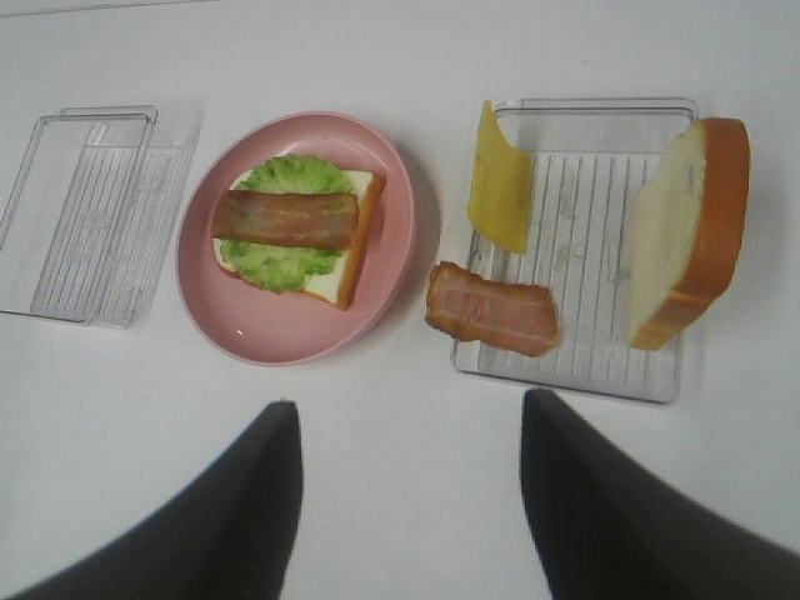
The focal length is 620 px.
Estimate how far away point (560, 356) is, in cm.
42.3
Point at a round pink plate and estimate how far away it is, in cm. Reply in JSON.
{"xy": [265, 328], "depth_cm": 49.5}
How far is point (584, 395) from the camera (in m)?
0.411
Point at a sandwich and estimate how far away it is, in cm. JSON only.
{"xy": [290, 225], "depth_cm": 48.7}
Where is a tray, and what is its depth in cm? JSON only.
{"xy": [595, 149], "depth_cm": 45.8}
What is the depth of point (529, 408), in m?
0.113
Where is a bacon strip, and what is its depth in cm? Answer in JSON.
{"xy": [506, 315], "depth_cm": 41.3}
